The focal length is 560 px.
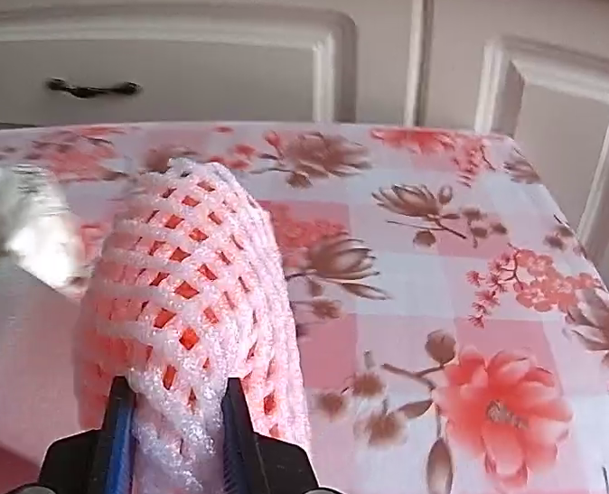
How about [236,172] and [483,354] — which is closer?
[483,354]

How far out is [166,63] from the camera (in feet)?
1.816

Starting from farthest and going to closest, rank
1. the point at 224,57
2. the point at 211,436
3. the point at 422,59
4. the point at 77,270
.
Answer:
the point at 224,57 → the point at 422,59 → the point at 77,270 → the point at 211,436

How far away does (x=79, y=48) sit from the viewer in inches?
22.21

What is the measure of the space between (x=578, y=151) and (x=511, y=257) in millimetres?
217

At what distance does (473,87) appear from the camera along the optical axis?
48.6 cm

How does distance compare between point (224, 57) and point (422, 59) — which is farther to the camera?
point (224, 57)

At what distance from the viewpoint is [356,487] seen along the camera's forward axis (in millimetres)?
217

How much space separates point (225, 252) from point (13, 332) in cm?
8.7

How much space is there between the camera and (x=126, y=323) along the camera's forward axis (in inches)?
4.62

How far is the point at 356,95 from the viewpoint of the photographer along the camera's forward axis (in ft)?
1.727

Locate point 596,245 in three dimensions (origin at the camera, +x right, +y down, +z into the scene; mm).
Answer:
(316, -4, 538)

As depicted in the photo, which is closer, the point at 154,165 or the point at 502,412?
the point at 502,412

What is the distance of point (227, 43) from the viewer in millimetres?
525

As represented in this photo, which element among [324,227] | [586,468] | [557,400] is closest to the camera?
[586,468]

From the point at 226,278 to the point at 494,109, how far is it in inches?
17.28

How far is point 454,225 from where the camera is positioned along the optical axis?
14.72 inches

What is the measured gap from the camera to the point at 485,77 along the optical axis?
0.478 meters

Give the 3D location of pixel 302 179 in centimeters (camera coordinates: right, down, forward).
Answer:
(-0.1, -5.0, 41.3)

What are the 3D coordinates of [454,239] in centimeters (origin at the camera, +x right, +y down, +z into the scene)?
(9.9, -0.5, 36.0)

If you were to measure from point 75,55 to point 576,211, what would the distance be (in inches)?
22.39

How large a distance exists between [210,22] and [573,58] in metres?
0.349

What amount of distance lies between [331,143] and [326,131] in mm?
25
